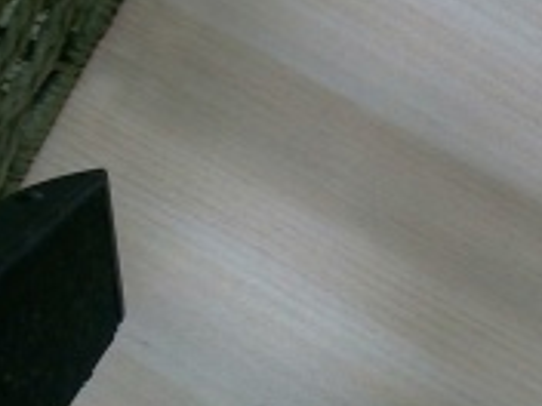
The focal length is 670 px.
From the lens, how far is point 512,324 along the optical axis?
154mm

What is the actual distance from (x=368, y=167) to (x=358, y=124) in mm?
11

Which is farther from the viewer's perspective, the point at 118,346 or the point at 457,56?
the point at 118,346

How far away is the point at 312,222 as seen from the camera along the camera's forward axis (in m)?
0.164

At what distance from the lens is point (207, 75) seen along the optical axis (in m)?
0.169

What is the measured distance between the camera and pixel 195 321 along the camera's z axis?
172 millimetres

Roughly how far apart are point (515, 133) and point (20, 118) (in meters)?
0.116

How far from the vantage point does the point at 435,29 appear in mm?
155

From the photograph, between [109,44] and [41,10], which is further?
[109,44]

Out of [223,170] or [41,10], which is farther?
[223,170]

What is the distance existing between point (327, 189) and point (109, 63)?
0.064 metres

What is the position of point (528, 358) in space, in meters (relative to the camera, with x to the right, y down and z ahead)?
(0.061, 0.037, 0.153)

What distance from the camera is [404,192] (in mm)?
159

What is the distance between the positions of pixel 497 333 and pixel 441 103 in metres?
0.057

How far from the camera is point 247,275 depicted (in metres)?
0.169

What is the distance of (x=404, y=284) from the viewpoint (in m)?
0.159

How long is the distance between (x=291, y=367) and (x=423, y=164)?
59mm

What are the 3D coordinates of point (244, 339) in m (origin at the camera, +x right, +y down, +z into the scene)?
(-0.006, 0.033, 0.170)

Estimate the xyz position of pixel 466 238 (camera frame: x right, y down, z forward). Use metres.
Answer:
(0.047, 0.009, 0.155)

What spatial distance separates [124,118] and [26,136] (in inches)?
0.91

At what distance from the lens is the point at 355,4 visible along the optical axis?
0.160 m
